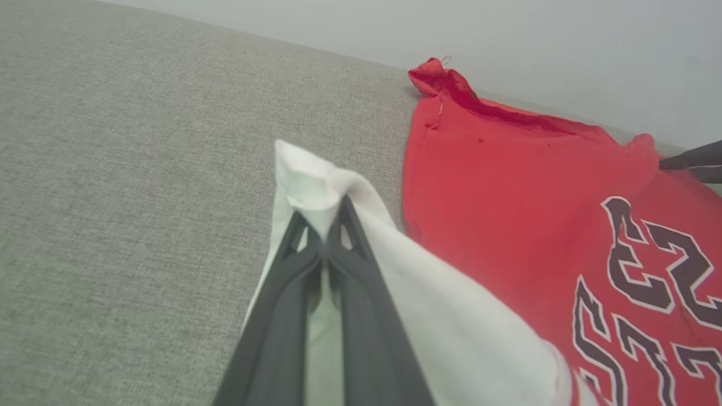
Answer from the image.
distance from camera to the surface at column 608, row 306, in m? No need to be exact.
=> 0.21 m.
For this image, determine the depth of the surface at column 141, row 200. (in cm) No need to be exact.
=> 18 cm.
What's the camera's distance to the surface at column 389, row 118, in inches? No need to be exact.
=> 11 in.
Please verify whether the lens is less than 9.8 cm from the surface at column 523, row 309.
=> No.
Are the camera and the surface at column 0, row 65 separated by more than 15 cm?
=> Yes.
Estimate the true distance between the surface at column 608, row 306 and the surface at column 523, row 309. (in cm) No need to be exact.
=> 6 cm.
